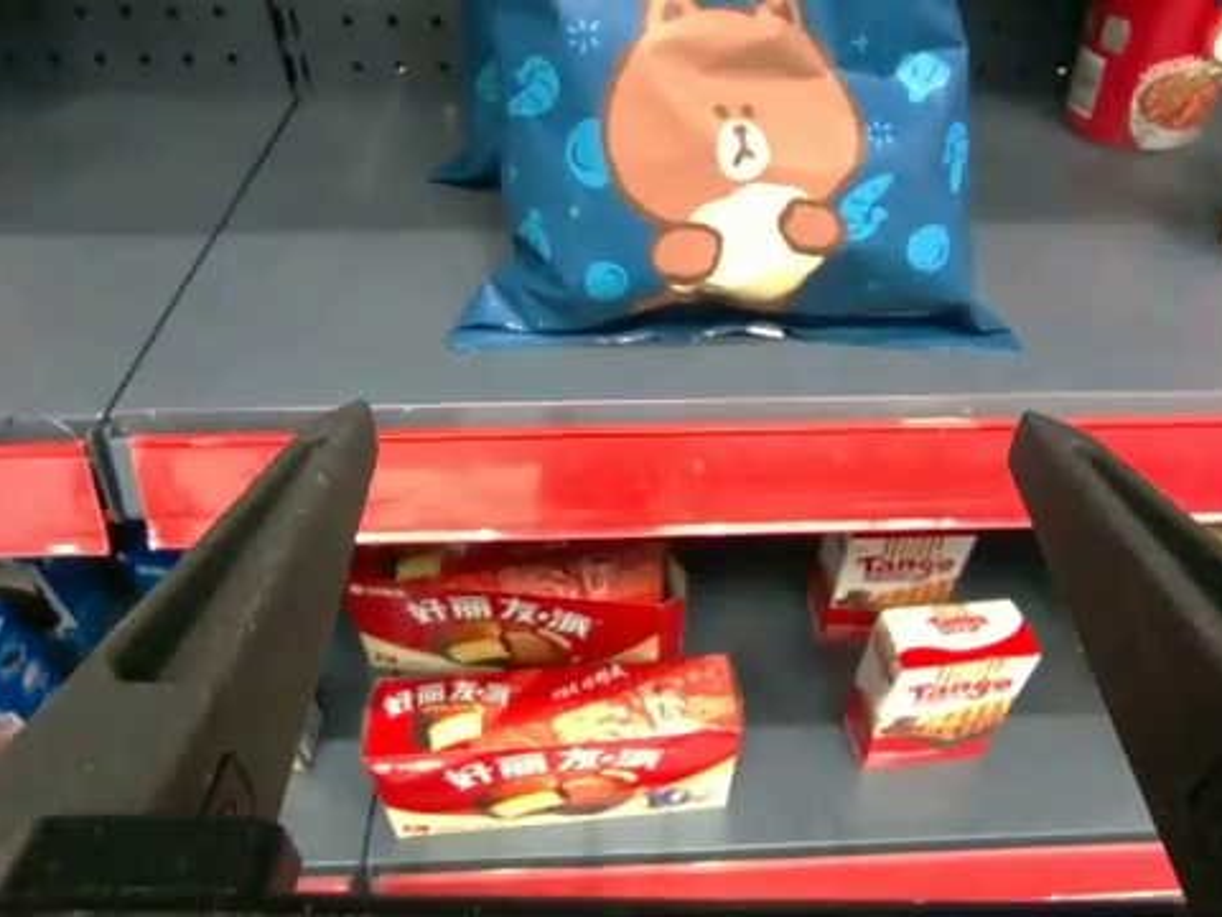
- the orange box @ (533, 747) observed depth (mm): 544
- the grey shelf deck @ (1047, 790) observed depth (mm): 631
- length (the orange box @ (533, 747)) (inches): 9.6
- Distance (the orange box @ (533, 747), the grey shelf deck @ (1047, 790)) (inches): 15.5
